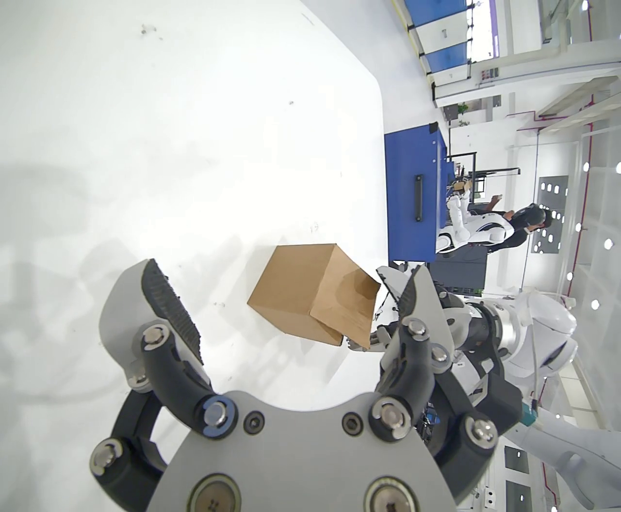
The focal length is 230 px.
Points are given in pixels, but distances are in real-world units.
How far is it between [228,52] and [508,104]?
24.943ft

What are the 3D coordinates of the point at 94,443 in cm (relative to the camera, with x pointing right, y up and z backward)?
(-13.7, -12.0, -13.8)

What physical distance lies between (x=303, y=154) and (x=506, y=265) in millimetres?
7410

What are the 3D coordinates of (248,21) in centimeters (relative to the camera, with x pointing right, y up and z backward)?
(-5.5, 24.5, -22.0)

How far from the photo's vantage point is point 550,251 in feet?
16.764

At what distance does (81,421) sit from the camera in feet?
0.434

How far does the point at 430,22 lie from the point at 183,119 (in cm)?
529.3

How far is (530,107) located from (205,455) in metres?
7.827

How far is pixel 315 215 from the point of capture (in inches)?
13.75

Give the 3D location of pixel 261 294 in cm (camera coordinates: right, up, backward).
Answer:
(-4.3, -3.4, -24.3)

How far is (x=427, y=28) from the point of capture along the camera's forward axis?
3467 millimetres

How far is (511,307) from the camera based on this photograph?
26.4 cm

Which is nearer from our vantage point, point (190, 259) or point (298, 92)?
point (190, 259)

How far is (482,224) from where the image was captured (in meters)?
1.948

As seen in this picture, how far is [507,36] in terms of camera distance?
394.2 centimetres

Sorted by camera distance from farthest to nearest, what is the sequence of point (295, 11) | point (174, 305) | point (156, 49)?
1. point (295, 11)
2. point (156, 49)
3. point (174, 305)

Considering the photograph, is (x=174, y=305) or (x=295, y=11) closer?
(x=174, y=305)

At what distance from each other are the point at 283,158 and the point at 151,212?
17.1 centimetres

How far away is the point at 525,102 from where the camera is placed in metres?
4.734

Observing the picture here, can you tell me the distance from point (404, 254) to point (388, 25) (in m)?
3.735

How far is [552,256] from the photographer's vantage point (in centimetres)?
510.1

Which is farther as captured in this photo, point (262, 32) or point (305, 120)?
point (305, 120)

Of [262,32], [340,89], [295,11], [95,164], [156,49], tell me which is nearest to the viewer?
[95,164]
